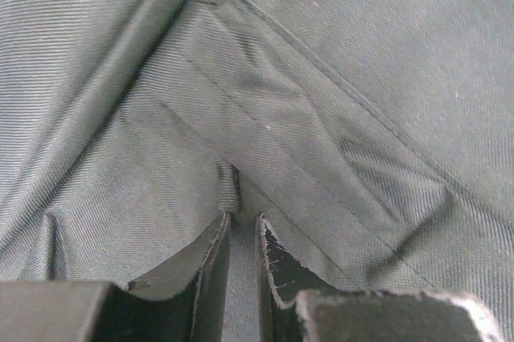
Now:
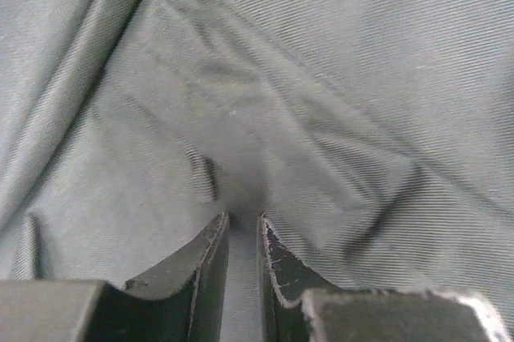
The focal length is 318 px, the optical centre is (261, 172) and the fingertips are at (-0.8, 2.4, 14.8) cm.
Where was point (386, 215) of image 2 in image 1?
[414, 239]
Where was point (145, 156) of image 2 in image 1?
[171, 162]
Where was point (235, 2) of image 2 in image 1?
[278, 18]
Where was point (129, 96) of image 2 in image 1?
[162, 103]
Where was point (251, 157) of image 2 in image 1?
[281, 171]
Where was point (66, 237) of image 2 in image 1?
[82, 239]
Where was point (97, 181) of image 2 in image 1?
[119, 185]
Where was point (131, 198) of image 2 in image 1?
[152, 203]
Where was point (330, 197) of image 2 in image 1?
[356, 217]
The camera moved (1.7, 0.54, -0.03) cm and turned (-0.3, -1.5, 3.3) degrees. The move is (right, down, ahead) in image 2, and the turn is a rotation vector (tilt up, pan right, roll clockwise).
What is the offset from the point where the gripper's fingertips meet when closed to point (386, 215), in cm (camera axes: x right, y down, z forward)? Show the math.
In image 1: (414, 239)
Lens distortion: small
Corrected for the turn = (414, 239) rotated by (0.3, 1.5, -3.3) degrees = (428, 229)
Shift in x = 428 - 386 = 42 px
Pixels from centre = 428 - 261 = 167 px
Depth = (focal length · move right - pixels from centre · move ahead) / shift = (318 · 1.7 - 167 · (-0.03)) / 42 = (540.6 - (-5.01)) / 42 = 545.61 / 42 = 13.0 cm
Right of the camera = (x - centre x) · depth / focal length = (386 - 261) · 13.0 / 318 = 5.1 cm
Down from the camera = (y - centre y) · depth / focal length = (215 - 172) · 13.0 / 318 = 1.8 cm
From the fingertips = (right, down, depth) - fingertips = (5.1, 1.8, 13.0) - (-0.8, 2.4, 14.8) = (5.9, -0.6, -1.8) cm
Between the fingers? no
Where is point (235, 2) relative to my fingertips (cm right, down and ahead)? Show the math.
In image 1: (278, 18)
Lens distortion: small
Corrected for the turn = (278, 18) rotated by (0.3, 1.5, -3.3) degrees = (277, 15)
Shift in x = 277 - 235 = 42 px
Pixels from centre = 277 - 261 = 16 px
Depth = (focal length · move right - pixels from centre · move ahead) / shift = (318 · 1.7 - 16 · (-0.03)) / 42 = (540.6 - (-0.48)) / 42 = 541.08 / 42 = 12.9 cm
Right of the camera = (x - centre x) · depth / focal length = (235 - 261) · 12.9 / 318 = -1.1 cm
Down from the camera = (y - centre y) · depth / focal length = (2 - 172) · 12.9 / 318 = -6.9 cm
From the fingertips = (right, down, depth) - fingertips = (-1.1, -6.9, 12.9) - (-0.8, 2.4, 14.8) = (-0.3, -9.3, -1.9) cm
Between the fingers? no
